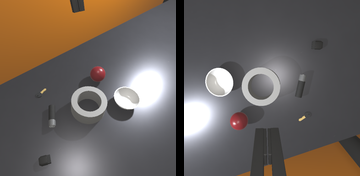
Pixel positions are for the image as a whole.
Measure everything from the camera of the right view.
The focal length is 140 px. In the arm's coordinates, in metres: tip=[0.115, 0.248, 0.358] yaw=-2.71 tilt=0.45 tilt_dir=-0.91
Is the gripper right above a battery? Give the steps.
Battery: at (301, 85)
Spot straight below the gripper: (277, 88)
Error right in the image ~ 0.070 m
Error up in the image ~ 0.004 m
Image right, in the arm's axes = (cos(yaw), sin(yaw)) = (cos(-2.71), sin(-2.71)) = (-0.908, -0.418)
Image up, in the arm's axes = (-sin(yaw), cos(yaw)) = (0.418, -0.908)
Move = error right * image right + error up * image up = 0.070 * (-0.908, -0.418) + 0.004 * (0.418, -0.908) = (-0.062, -0.033) m
Target = tip + move = (0.115, 0.248) + (-0.062, -0.033) = (0.053, 0.215) m
Distance to move = sqrt((-0.062)**2 + (-0.033)**2) = 0.070 m
Lined up (within 0.02 m)? 0.070 >= 0.02, so no
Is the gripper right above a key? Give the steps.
Key: at (305, 116)
Spot straight below the gripper: (277, 88)
Error right in the image ~ 0.087 m
Error up in the image ~ -0.095 m
Image right, in the arm's axes = (cos(yaw), sin(yaw)) = (cos(-2.71), sin(-2.71)) = (-0.908, -0.418)
Image up, in the arm's axes = (-sin(yaw), cos(yaw)) = (0.418, -0.908)
Move = error right * image right + error up * image up = 0.087 * (-0.908, -0.418) + (-0.095) * (0.418, -0.908) = (-0.119, 0.050) m
Target = tip + move = (0.115, 0.248) + (-0.119, 0.050) = (-0.004, 0.298) m
Distance to move = sqrt((-0.119)**2 + 0.050**2) = 0.129 m
Lined up (within 0.02 m)? 0.129 >= 0.02, so no
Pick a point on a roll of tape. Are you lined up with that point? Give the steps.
Roll of tape: at (250, 92)
Spot straight below the gripper: (277, 88)
Error right in the image ~ -0.081 m
Error up in the image ~ -0.012 m
Image right, in the arm's axes = (cos(yaw), sin(yaw)) = (cos(-2.71), sin(-2.71)) = (-0.908, -0.418)
Image up, in the arm's axes = (-sin(yaw), cos(yaw)) = (0.418, -0.908)
Move = error right * image right + error up * image up = -0.081 * (-0.908, -0.418) + (-0.012) * (0.418, -0.908) = (0.069, 0.045) m
Target = tip + move = (0.115, 0.248) + (0.069, 0.045) = (0.184, 0.293) m
Distance to move = sqrt(0.069**2 + 0.045**2) = 0.082 m
Lined up (within 0.02 m)? 0.082 >= 0.02, so no
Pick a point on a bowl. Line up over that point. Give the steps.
Bowl: at (219, 82)
Spot straight below the gripper: (277, 88)
Error right in the image ~ -0.192 m
Error up in the image ~ 0.019 m
Image right, in the arm's axes = (cos(yaw), sin(yaw)) = (cos(-2.71), sin(-2.71)) = (-0.908, -0.418)
Image up, in the arm's axes = (-sin(yaw), cos(yaw)) = (0.418, -0.908)
Move = error right * image right + error up * image up = -0.192 * (-0.908, -0.418) + 0.019 * (0.418, -0.908) = (0.182, 0.063) m
Target = tip + move = (0.115, 0.248) + (0.182, 0.063) = (0.297, 0.311) m
Distance to move = sqrt(0.182**2 + 0.063**2) = 0.193 m
Already lined up (within 0.02 m)? 0.193 >= 0.02, so no
